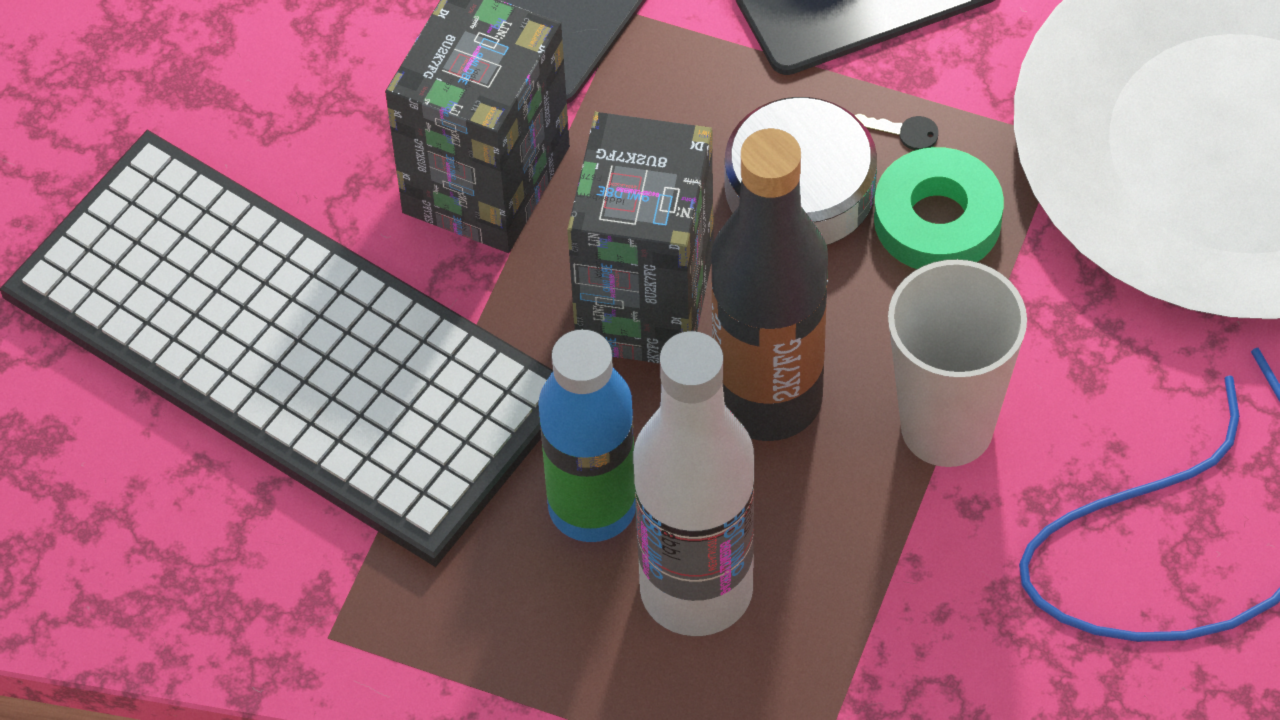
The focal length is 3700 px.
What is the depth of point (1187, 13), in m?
2.132
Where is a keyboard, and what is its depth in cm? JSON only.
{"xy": [288, 345], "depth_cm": 201.9}
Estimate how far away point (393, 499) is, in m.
1.968
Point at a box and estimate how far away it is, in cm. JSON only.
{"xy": [479, 118], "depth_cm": 197.0}
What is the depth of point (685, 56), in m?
2.135
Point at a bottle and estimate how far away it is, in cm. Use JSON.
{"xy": [694, 496], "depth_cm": 181.7}
